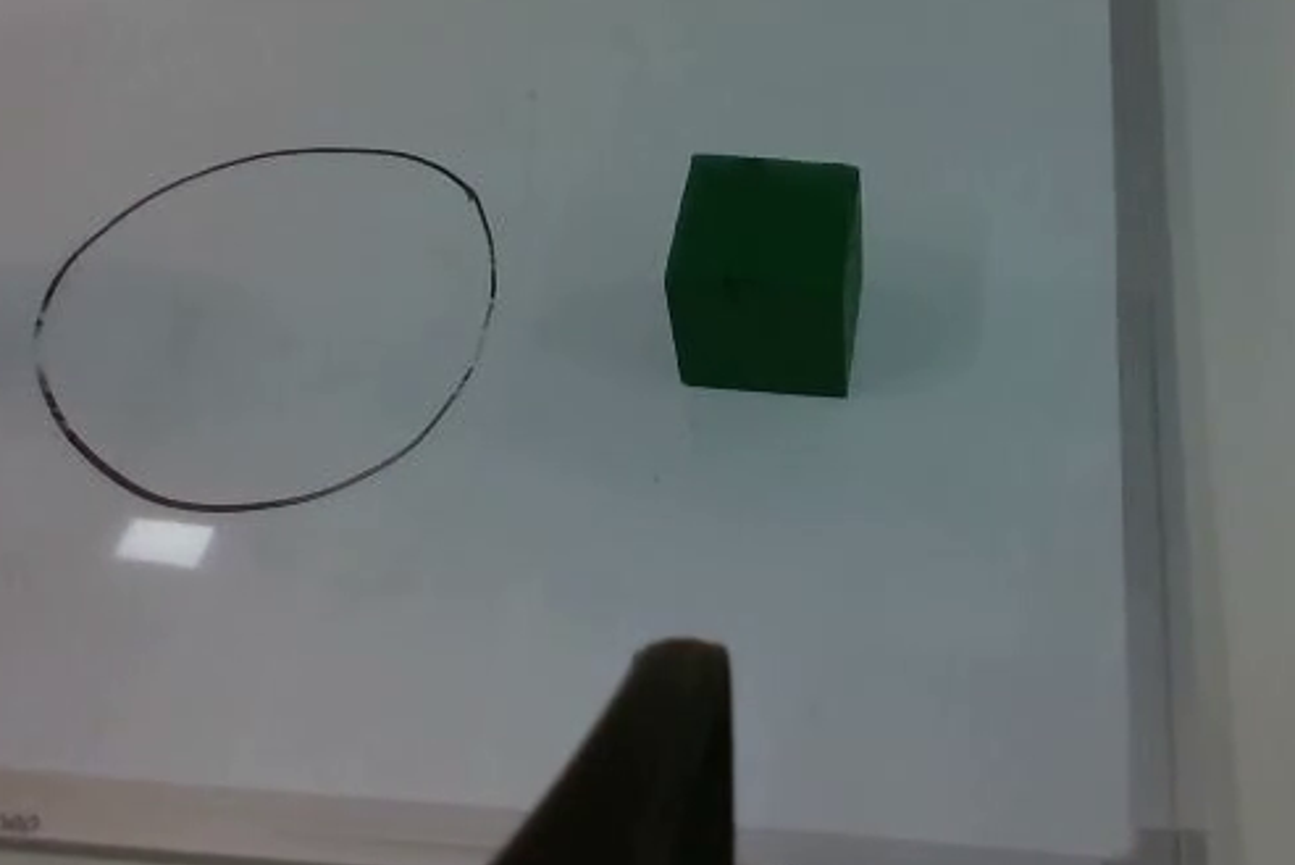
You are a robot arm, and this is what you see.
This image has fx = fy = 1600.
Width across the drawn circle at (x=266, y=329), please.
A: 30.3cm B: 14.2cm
B
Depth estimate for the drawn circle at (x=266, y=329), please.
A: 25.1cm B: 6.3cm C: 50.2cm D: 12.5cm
C
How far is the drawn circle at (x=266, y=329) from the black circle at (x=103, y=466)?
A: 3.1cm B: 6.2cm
B
